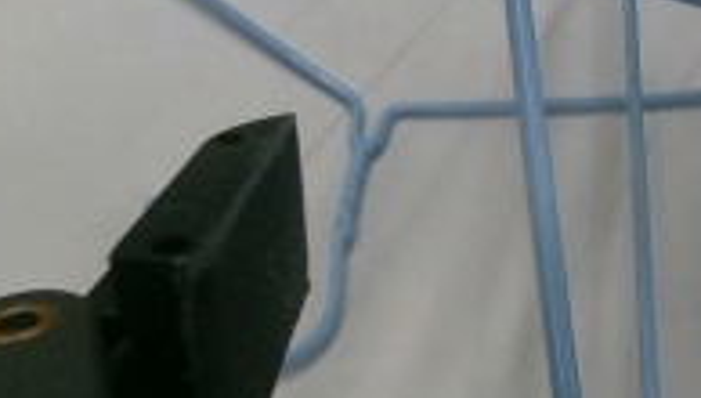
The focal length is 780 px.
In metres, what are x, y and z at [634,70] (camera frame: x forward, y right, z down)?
(0.280, 0.105, -0.048)

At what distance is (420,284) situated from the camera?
23.3cm

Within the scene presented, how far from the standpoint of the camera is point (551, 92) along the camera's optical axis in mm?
274

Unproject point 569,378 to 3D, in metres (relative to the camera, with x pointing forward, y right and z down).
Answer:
(0.215, 0.062, 0.051)

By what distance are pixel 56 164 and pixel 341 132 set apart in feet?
0.281

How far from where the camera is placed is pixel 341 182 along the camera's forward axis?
25.1 cm

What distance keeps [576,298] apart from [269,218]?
0.514 feet

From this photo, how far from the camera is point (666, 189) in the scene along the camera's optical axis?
0.832 ft

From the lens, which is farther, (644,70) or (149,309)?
(644,70)

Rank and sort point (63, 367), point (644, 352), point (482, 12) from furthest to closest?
point (482, 12) > point (644, 352) > point (63, 367)

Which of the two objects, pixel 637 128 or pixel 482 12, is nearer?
pixel 637 128

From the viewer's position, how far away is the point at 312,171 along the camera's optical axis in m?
0.253

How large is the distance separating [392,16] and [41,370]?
0.775ft

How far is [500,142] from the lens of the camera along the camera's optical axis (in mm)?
262

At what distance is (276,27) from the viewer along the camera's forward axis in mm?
285

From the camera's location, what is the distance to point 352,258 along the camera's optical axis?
0.778 feet

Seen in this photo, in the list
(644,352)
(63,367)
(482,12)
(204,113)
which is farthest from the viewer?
(482,12)

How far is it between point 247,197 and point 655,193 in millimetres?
197

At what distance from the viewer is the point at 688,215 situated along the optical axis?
0.815 feet

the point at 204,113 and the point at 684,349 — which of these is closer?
the point at 684,349

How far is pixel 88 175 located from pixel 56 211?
15 mm

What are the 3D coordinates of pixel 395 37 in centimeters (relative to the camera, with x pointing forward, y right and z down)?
(28.5, 1.7, -5.7)

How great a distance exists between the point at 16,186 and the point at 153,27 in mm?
72
